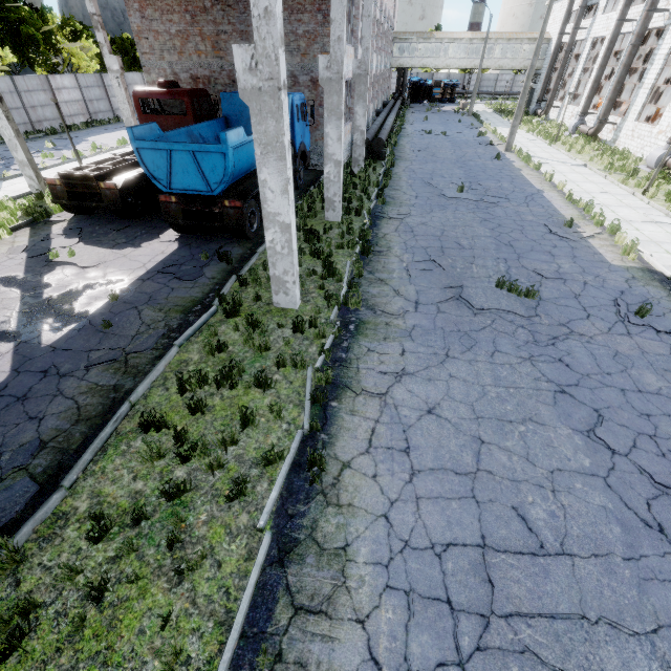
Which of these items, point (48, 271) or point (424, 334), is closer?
point (424, 334)

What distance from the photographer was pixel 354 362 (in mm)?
6723

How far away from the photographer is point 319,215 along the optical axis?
13.3 meters

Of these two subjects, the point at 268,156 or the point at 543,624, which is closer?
the point at 543,624

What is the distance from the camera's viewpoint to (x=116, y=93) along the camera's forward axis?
17.9 meters

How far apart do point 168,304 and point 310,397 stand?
4819 millimetres

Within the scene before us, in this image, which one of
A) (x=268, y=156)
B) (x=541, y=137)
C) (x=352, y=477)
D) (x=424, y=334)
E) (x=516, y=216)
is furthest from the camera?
(x=541, y=137)

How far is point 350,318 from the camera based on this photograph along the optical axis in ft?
26.0

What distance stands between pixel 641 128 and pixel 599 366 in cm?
2706

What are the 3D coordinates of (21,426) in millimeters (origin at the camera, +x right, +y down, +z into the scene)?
(-5118, 1478, 5469)

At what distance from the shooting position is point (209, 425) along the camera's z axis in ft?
18.1

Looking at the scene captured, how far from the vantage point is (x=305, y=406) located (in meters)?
5.68

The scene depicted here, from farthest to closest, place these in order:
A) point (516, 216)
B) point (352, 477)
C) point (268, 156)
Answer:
point (516, 216) → point (268, 156) → point (352, 477)

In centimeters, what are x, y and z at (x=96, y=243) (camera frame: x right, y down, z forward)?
(-776, -299, 1092)

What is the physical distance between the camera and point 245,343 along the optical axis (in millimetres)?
7051

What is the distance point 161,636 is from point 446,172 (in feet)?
70.0

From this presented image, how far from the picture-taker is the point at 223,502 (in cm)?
456

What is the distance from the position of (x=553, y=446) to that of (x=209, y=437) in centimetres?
534

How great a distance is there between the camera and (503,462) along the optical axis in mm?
5070

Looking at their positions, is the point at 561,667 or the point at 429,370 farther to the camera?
the point at 429,370

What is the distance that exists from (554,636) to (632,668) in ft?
2.38

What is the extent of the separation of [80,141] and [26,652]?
31955 millimetres

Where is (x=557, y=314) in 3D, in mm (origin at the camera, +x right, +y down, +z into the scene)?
(5396, -523, 8164)
